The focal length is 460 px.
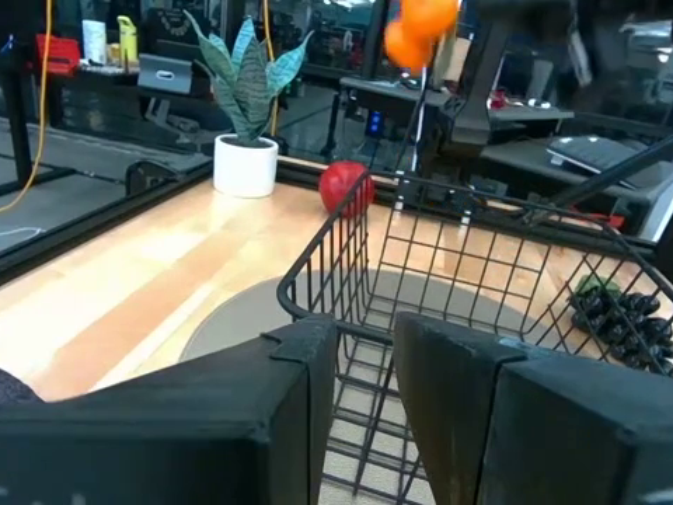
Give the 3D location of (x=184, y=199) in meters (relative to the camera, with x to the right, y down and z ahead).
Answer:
(-0.214, -0.074, 0.633)

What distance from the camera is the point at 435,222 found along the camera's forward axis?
726 millimetres

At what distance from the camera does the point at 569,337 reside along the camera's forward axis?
1.458 feet

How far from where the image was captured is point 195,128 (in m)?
2.91

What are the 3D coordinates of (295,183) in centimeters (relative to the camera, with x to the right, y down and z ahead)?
(-7.2, -11.9, 78.3)

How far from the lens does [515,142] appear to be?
3.792 feet

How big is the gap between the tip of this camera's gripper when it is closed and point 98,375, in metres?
0.26

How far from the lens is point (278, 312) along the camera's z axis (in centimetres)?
40.4

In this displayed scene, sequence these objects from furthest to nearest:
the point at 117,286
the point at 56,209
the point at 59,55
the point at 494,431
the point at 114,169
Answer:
the point at 114,169
the point at 56,209
the point at 59,55
the point at 117,286
the point at 494,431

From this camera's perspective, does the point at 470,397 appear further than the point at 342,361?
No

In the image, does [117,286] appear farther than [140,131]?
No

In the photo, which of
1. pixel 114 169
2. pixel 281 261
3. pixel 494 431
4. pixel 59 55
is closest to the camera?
pixel 494 431

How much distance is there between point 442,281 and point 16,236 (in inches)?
93.00

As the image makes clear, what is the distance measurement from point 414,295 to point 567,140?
791 millimetres

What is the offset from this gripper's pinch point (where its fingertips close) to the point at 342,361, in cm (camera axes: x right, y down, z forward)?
(-0.3, 6.2, 23.4)

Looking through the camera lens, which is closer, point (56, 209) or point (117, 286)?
point (117, 286)

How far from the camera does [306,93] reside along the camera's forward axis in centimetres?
341.3

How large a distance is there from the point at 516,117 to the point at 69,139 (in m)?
3.68

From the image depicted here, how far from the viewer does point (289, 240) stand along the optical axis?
1.850 ft

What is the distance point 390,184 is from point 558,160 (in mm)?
438

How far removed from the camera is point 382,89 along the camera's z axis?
1173mm

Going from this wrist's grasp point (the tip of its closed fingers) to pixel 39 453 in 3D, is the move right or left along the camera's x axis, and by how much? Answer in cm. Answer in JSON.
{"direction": "left", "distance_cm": 2.9}

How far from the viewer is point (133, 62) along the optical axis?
2195 mm

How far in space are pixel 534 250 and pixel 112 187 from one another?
2920 mm

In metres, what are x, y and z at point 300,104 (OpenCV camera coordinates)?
(-0.275, -1.125, 3.455)

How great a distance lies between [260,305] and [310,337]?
13.31 inches

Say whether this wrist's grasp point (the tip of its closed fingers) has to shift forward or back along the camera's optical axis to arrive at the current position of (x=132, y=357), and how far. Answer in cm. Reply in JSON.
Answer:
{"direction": "forward", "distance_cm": 21.3}
